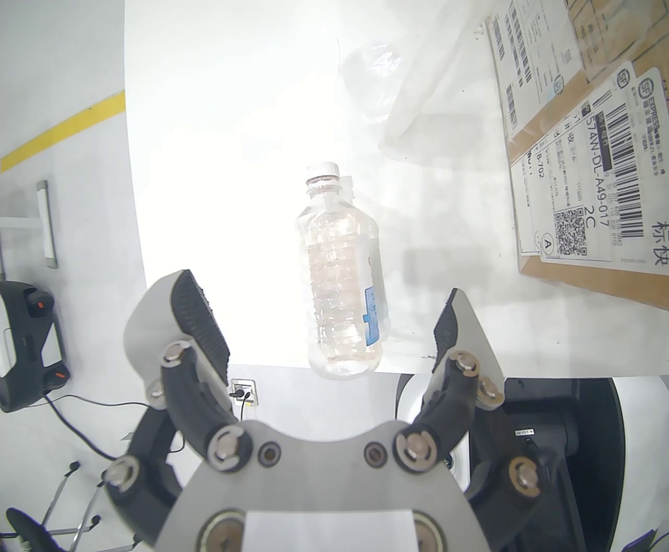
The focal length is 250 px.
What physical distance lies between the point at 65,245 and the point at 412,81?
1884 millimetres

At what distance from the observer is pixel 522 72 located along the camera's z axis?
15.8 centimetres

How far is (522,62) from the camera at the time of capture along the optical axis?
6.08 inches

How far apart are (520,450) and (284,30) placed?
0.371 meters

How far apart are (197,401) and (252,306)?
21.7 centimetres

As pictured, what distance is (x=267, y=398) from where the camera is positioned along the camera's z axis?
1.011m

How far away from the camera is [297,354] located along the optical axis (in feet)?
0.894

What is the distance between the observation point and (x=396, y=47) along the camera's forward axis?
0.726 feet

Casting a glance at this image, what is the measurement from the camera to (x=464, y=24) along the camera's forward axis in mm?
201

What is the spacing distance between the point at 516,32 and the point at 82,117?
191.5 centimetres

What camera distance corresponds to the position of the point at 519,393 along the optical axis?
551mm

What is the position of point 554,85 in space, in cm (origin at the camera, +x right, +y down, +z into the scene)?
(13.3, -11.2, 13.0)

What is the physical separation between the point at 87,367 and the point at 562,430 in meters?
2.031

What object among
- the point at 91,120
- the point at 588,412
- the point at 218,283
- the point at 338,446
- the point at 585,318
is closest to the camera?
the point at 338,446

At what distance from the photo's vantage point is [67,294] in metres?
1.329

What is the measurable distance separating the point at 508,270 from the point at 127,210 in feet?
4.983

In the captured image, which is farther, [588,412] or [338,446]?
[588,412]

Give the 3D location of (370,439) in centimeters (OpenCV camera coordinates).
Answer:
(1.1, 4.0, 6.1)

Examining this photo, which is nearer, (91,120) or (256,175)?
(256,175)

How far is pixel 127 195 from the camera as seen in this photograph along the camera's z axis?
1174mm

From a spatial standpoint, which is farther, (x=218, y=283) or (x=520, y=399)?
(x=520, y=399)

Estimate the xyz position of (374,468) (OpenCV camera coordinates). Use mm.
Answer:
(11, 43, 55)

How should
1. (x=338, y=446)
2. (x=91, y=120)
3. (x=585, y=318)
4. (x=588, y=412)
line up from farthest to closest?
(x=91, y=120) → (x=588, y=412) → (x=585, y=318) → (x=338, y=446)
